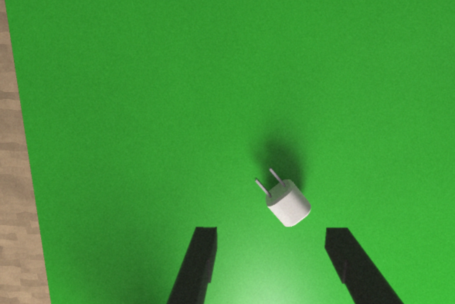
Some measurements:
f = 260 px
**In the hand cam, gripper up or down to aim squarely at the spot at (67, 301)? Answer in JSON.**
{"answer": "down"}

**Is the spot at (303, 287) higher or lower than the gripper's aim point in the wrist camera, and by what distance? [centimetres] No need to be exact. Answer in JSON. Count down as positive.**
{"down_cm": 11}

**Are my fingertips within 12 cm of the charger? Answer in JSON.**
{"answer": true}

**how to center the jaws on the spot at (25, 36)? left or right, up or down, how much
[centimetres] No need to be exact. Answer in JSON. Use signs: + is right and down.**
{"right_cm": -15, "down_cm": -9}

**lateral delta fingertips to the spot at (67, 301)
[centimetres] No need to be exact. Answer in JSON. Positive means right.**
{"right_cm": -16}

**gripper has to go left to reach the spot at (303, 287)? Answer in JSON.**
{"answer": false}

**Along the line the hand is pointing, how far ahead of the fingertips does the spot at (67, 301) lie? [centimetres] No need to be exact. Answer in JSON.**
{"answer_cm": 9}

